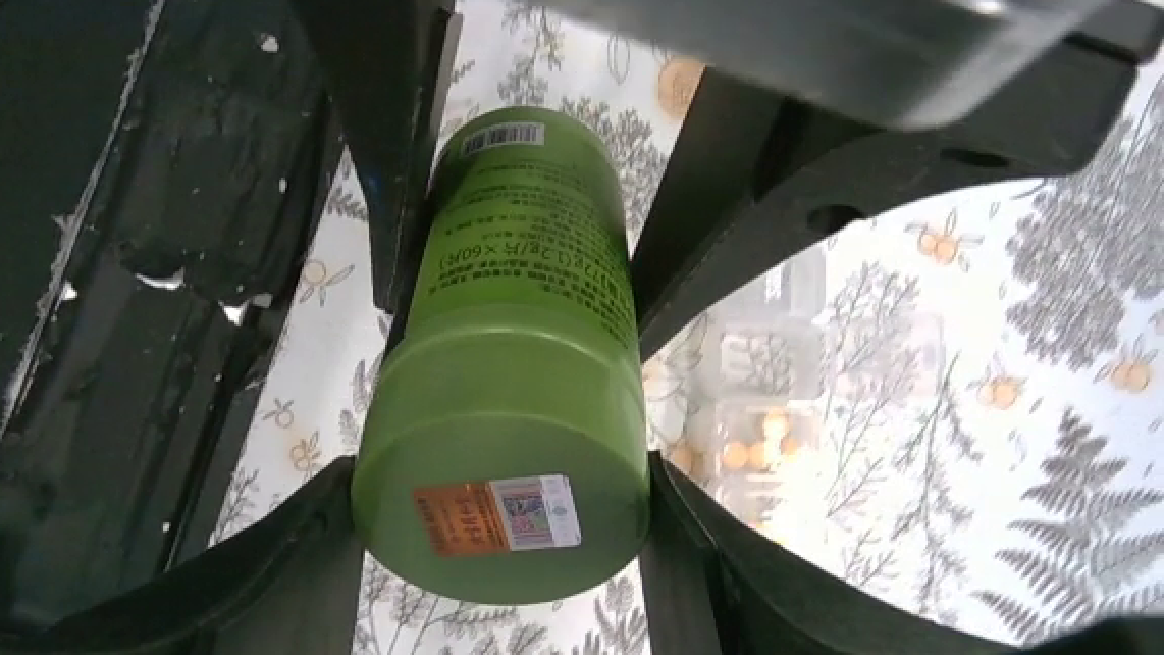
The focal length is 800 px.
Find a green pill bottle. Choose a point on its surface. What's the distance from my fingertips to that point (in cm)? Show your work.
Where the fingertips would meet: at (505, 477), depth ≈ 14.9 cm
Green pill bottle: at (500, 478), depth ≈ 12.4 cm
Ahead = object depth − fingertip depth = 12.4 − 14.9 = -2.5 cm
Right of the fingertips ≈ 0.0 cm
Down from the fingertips ≈ -0.3 cm
Distance = √(ahead² + right² + down²) = √((-2.5)² + 0.0² + (-0.3)²) = 2.5 cm
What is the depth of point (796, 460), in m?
0.298
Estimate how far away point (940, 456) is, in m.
0.306
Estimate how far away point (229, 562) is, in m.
0.095
